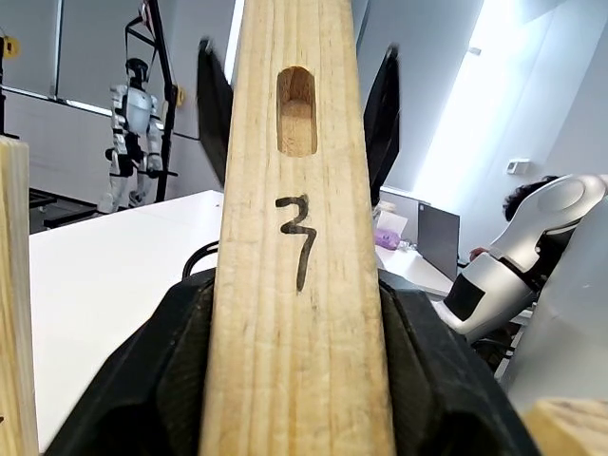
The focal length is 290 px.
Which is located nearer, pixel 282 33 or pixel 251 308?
pixel 251 308

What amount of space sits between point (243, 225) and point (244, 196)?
10 mm

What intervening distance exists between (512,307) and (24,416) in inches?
17.54

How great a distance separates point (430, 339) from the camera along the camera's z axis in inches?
2.64

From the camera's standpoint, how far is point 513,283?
1.154ft

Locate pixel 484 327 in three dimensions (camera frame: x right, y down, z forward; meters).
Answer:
(0.231, 0.100, 0.370)

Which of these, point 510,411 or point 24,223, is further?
point 24,223

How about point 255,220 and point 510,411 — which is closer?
point 510,411

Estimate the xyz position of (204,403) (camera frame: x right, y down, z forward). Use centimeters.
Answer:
(-2.4, 3.7, 6.9)

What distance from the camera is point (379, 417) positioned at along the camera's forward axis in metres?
0.07

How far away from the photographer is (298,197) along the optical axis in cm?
9.1

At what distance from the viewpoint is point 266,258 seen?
8.3cm

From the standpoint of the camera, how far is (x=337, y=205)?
0.296 ft

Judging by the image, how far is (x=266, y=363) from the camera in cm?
7.1

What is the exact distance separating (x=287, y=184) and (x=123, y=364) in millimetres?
64

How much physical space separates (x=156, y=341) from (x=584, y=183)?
0.45 metres

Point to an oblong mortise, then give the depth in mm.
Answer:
(295, 112), 113 mm

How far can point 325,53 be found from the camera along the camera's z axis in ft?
0.36
